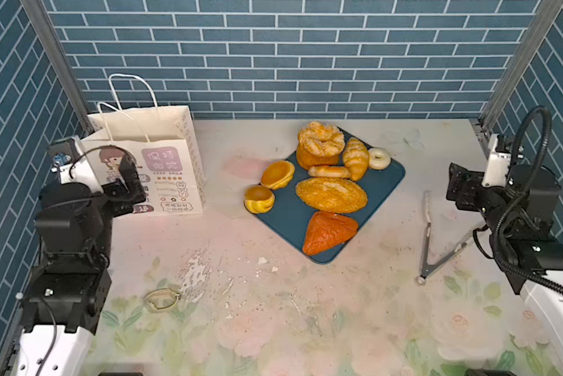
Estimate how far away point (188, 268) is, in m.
0.947
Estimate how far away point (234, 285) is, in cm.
92.3
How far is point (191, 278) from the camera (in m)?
0.935
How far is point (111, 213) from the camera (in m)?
0.614
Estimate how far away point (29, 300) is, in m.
0.479
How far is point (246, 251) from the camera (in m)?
0.981
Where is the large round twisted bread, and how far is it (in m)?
(315, 137), 1.120 m
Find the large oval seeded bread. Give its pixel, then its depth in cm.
(314, 194), 101.9 cm
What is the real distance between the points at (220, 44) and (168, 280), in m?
0.605
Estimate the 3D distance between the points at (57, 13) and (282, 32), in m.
0.551
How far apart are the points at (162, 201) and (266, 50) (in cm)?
46.8
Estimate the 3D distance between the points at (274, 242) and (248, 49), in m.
0.500
